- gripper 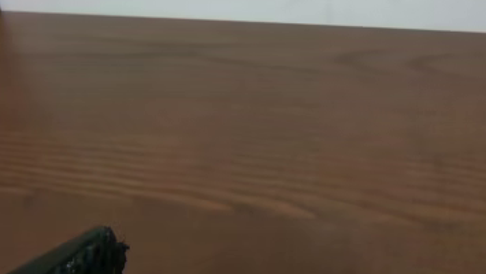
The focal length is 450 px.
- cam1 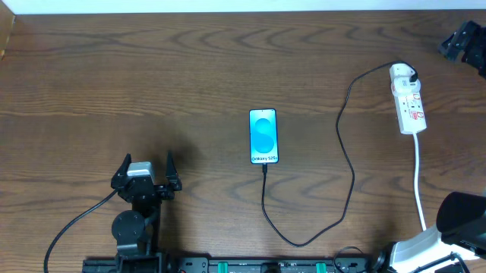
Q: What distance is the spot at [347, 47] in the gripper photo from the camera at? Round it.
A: 21 in
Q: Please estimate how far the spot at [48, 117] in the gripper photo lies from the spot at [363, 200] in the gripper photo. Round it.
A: 12 in
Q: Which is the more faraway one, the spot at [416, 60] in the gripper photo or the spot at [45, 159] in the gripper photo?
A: The spot at [416, 60] in the gripper photo
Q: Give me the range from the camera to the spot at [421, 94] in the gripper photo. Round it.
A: 17 in
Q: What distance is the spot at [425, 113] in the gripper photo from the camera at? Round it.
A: 16 in
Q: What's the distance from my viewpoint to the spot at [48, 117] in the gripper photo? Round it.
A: 18 in
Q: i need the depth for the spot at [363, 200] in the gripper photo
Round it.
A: 13 in
